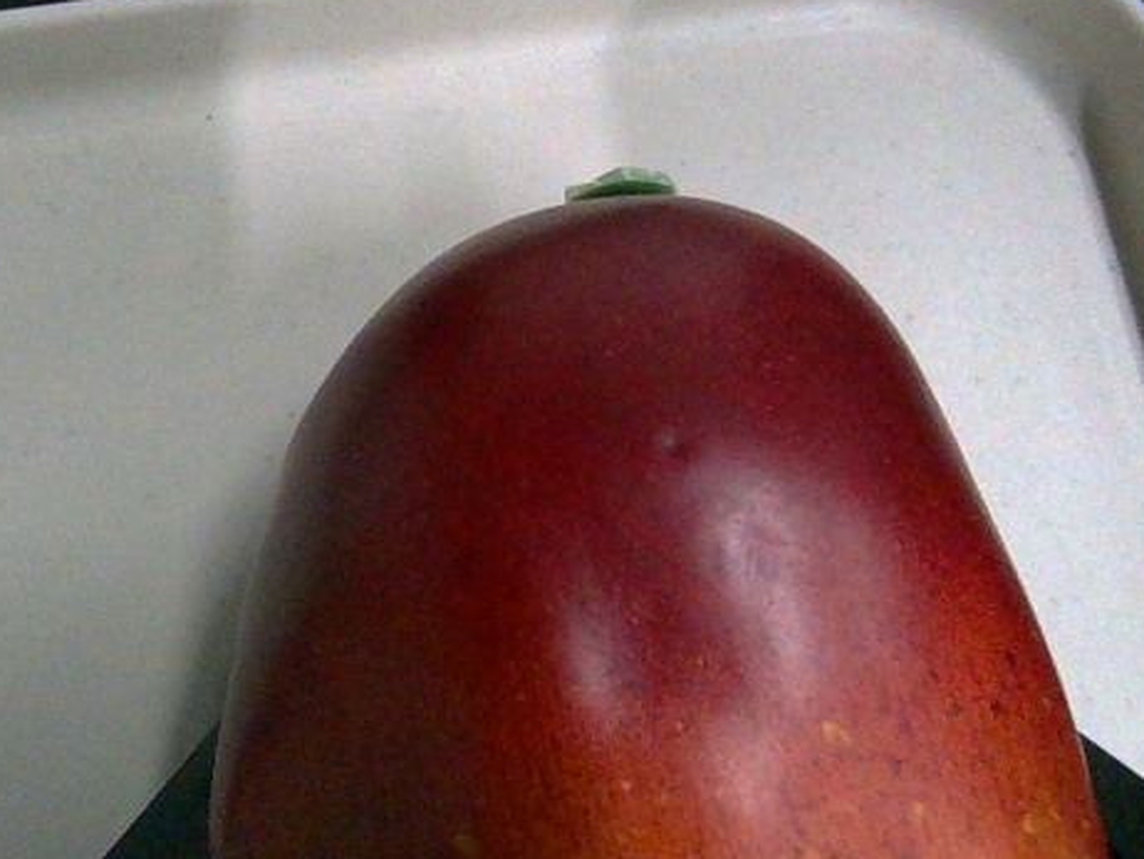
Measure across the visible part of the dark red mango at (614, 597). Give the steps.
Actual size ≈ 5.3 cm
Edges: (258, 597), (1026, 597)
Size in the image = 1026 - 258 = 768 px
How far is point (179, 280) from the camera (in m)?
0.123
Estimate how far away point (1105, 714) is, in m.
0.106
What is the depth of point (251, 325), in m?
0.121
